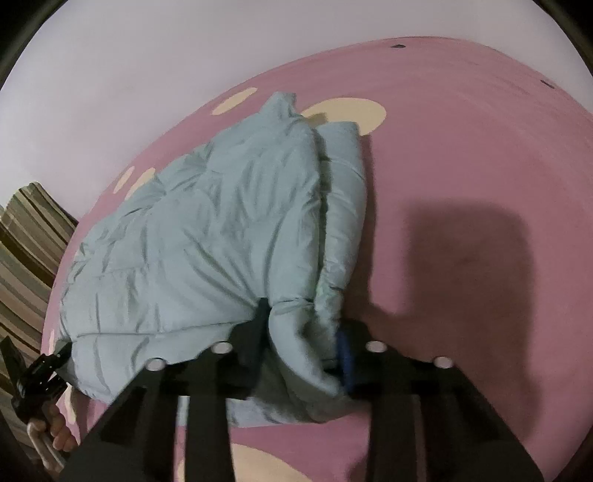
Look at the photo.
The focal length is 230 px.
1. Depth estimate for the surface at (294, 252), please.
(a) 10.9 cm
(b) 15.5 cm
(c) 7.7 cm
a
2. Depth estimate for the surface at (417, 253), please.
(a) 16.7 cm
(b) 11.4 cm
b
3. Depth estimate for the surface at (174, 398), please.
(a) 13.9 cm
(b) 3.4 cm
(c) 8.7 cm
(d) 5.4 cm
d
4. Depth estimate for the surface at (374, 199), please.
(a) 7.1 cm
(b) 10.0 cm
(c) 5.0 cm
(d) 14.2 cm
d
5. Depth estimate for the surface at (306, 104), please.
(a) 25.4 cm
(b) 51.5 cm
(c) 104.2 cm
a
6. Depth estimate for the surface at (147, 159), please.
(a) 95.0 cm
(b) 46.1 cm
b
